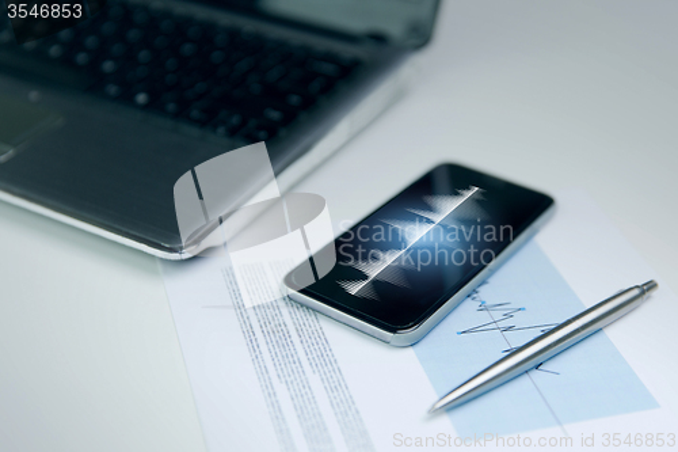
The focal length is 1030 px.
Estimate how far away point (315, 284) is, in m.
0.490
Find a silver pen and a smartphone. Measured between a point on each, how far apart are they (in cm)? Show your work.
Silver pen: pixel (545, 345), depth ≈ 46.7 cm
Smartphone: pixel (423, 251), depth ≈ 50.7 cm
Difference across the image ≈ 6.7 cm
Depth difference = 50.7 - 46.7 = 4.0 cm
Distance = √(difference across the image² + depth difference²) = √(6.7² + 4.0²) = 7.8 cm
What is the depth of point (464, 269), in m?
0.501
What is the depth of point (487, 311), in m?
0.498
